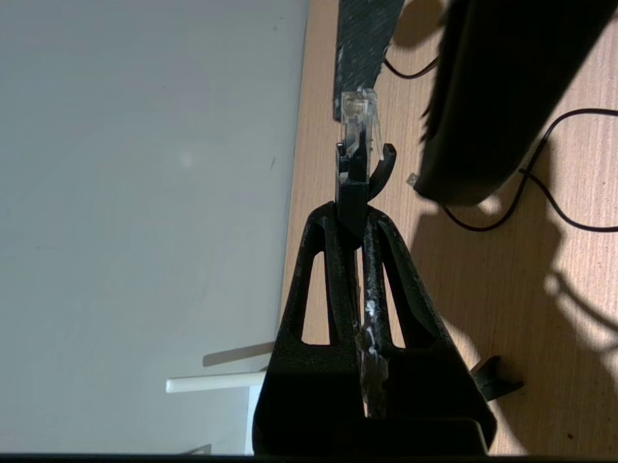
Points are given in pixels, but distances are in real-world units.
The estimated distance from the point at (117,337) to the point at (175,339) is 0.07 meters.
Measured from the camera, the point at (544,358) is 0.37 meters away.
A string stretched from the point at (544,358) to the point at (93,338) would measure 0.43 meters.
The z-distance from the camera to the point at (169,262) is 0.47 meters.
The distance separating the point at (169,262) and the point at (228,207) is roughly 0.10 meters.
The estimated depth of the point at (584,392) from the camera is 0.34 meters.
